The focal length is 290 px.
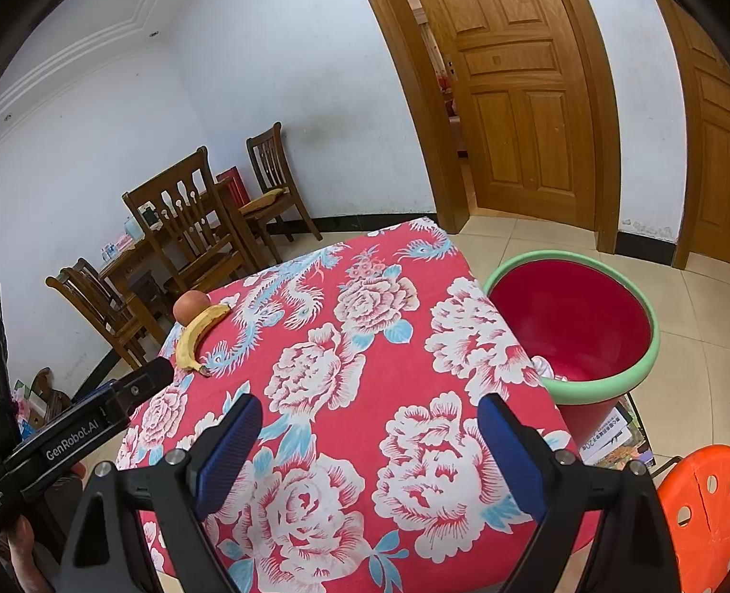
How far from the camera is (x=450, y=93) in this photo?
4.682ft

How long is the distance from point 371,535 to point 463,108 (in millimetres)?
1840

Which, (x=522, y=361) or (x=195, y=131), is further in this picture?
(x=195, y=131)

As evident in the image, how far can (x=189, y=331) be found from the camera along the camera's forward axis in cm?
42.2

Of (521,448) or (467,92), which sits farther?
(467,92)

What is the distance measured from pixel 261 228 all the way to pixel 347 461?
1.72 m

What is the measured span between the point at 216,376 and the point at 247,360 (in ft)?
0.18

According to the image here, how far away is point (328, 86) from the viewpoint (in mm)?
1351

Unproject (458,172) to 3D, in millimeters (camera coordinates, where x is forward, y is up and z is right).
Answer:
(1505, 713, 523)

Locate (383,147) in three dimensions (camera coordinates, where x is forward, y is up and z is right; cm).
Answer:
(147.6, 83.1, 9.7)

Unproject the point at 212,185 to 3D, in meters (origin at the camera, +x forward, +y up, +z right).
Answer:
(1.099, 0.497, -0.668)

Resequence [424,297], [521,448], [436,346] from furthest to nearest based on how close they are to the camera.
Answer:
1. [424,297]
2. [436,346]
3. [521,448]

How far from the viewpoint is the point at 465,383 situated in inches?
9.52

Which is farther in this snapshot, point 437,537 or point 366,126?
point 366,126

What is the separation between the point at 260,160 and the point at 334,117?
750 mm

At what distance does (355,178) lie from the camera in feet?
5.67

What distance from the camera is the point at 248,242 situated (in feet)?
4.97

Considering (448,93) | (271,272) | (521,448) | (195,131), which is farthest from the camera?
(195,131)

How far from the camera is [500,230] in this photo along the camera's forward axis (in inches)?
58.21

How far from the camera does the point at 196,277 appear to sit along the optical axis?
1.18 m

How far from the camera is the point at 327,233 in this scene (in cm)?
217.6

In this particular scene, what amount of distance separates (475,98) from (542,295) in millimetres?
1454

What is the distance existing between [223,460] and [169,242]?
129.2cm
